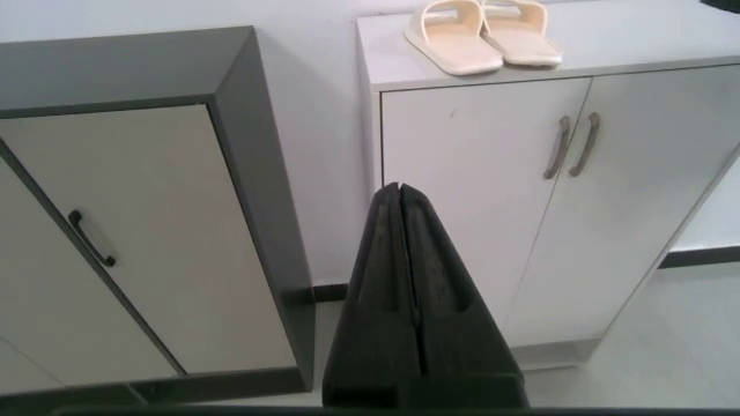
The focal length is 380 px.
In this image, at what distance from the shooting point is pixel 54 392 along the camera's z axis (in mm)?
747

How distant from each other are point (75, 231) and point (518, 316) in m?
0.708

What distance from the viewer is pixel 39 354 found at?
25.68 inches

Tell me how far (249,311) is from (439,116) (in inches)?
17.22

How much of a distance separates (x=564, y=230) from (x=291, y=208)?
0.490 meters

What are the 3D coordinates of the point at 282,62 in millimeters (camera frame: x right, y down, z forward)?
(-138, -239, 596)

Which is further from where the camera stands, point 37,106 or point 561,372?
point 561,372

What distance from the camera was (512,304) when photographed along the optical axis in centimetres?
67.3

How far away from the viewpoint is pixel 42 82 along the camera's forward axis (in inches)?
16.46

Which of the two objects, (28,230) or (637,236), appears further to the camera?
(637,236)

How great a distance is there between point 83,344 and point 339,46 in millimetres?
665

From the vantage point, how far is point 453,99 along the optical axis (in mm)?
402

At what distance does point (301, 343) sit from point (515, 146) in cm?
55.7

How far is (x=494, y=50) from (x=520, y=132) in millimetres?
98

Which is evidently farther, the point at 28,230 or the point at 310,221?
the point at 310,221

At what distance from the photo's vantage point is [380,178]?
1.533 ft

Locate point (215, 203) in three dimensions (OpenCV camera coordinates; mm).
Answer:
(-192, -12, 468)

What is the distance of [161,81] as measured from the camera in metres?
0.408

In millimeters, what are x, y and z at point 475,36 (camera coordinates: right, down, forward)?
(122, -204, 432)

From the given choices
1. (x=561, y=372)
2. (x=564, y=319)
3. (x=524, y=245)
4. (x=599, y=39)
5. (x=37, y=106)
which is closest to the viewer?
(x=37, y=106)

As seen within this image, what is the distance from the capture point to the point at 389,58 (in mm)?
432

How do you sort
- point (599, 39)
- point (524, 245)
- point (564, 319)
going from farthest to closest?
point (564, 319)
point (524, 245)
point (599, 39)

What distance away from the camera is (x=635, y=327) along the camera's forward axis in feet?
2.954
